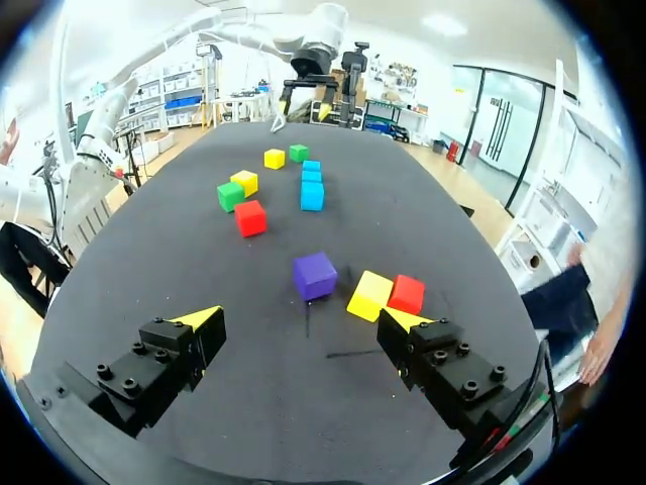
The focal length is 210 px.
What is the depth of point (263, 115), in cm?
296.8
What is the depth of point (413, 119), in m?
3.723
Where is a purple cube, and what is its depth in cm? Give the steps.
Location: (315, 273)
Edges: (309, 256), (321, 296)
Span in the image = √((321 - 309)² + (296 - 256)²) = 42 px
Physical span ≈ 3.8 cm
Depth = focal length · physical span / span in the image = 210 · 3.8 / 42 = 19.0 cm
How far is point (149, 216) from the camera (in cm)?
26.1
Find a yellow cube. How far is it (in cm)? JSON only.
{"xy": [370, 295], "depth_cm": 16.7}
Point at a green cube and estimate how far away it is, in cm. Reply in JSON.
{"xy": [229, 192], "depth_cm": 26.9}
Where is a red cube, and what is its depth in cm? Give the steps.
Location: (249, 212)
Edges: (247, 203), (255, 234)
Span in the image = √((255 - 247)² + (234 - 203)²) = 32 px
Physical span ≈ 3.9 cm
Depth = focal length · physical span / span in the image = 210 · 3.9 / 32 = 25.6 cm
